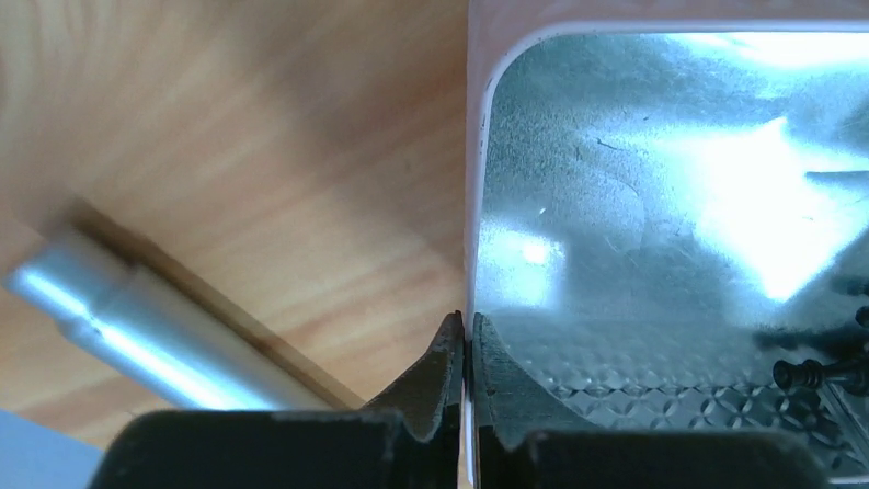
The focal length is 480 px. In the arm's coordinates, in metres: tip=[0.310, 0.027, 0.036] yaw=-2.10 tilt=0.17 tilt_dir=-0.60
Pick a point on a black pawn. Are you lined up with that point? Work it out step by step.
Black pawn: at (862, 375)
Spot straight below the gripper: (468, 265)
Offset right in the image ≈ 0.159 m
Offset up in the image ≈ -0.042 m
Image right, in the arm's axes = (cos(yaw), sin(yaw)) = (cos(-2.10), sin(-2.10)) = (-0.505, -0.863)
Image up, in the arm's axes = (-sin(yaw), cos(yaw)) = (0.863, -0.505)
Move = offset right * image right + offset up * image up = 0.159 * (-0.505, -0.863) + (-0.042) * (0.863, -0.505) = (-0.117, -0.116) m
Goal = tip + move = (0.310, 0.027) + (-0.117, -0.116) = (0.193, -0.089) m
Length of the move = sqrt((-0.117)^2 + (-0.116)^2) = 0.165 m
Lined up (within 0.02 m)? 0.165 >= 0.02, so no
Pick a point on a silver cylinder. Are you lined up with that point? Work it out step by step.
Silver cylinder: at (124, 315)
Spot straight below the gripper: (468, 265)
Offset right in the image ≈ -0.109 m
Offset up in the image ≈ 0.001 m
Image right, in the arm's axes = (cos(yaw), sin(yaw)) = (cos(-2.10), sin(-2.10)) = (-0.505, -0.863)
Image up, in the arm's axes = (-sin(yaw), cos(yaw)) = (0.863, -0.505)
Move = offset right * image right + offset up * image up = -0.109 * (-0.505, -0.863) + 0.001 * (0.863, -0.505) = (0.056, 0.094) m
Goal = tip + move = (0.310, 0.027) + (0.056, 0.094) = (0.366, 0.121) m
Length of the move = sqrt(0.056^2 + 0.094^2) = 0.109 m
Lined up (within 0.02 m)? 0.109 >= 0.02, so no
